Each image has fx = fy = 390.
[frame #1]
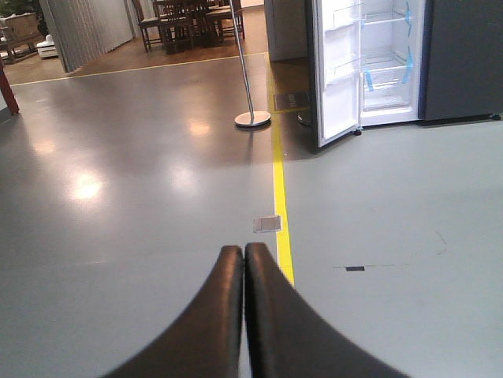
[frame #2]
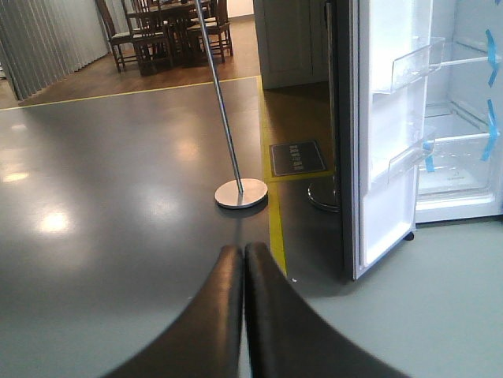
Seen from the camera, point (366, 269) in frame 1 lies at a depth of 137 centimetres.
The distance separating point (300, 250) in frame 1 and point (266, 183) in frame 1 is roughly 59 centimetres.
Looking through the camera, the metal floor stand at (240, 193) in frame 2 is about 195 centimetres away.
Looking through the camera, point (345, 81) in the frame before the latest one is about 212 centimetres away.
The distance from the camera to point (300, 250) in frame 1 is 156 centimetres.
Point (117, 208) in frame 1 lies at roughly 203 centimetres from the camera.
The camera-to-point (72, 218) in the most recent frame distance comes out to 205 centimetres.
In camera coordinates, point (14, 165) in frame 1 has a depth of 265 centimetres.
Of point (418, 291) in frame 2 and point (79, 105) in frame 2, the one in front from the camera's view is point (418, 291) in frame 2.
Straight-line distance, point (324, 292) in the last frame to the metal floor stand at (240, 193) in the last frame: 75 centimetres.
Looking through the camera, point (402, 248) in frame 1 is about 144 centimetres away.
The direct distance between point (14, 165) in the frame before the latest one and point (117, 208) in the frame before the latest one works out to 113 centimetres.
